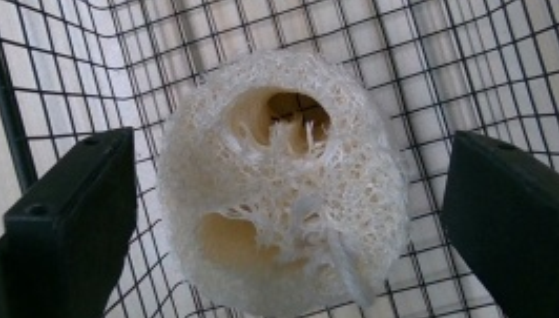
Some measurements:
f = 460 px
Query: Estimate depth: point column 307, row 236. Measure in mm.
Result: Roughly 84 mm.
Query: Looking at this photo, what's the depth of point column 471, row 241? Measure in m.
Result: About 0.093 m.
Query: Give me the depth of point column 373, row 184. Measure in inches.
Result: 3.3 in or so.
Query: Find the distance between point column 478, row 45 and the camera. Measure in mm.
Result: That's 177 mm.
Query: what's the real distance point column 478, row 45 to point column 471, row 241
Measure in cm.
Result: Looks like 11.0 cm.
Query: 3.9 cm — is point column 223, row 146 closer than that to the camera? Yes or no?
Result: no
